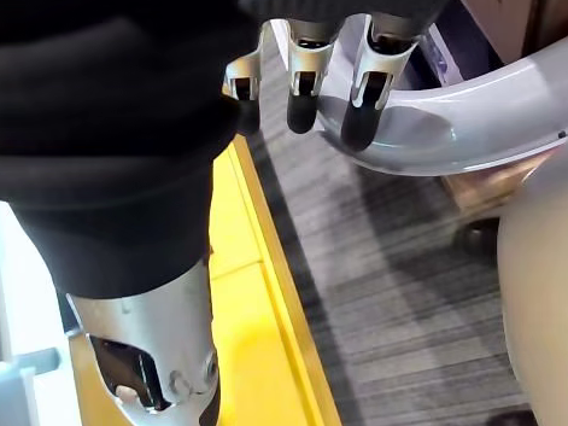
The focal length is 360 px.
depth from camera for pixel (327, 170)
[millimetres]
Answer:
699 millimetres.
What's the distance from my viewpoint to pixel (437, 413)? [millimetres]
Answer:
583 millimetres.
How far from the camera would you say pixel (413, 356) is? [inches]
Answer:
23.7 inches.
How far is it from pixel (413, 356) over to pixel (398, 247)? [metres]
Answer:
0.172 metres.
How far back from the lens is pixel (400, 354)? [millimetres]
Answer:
611 millimetres.
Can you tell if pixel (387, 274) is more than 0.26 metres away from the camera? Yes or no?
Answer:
Yes.
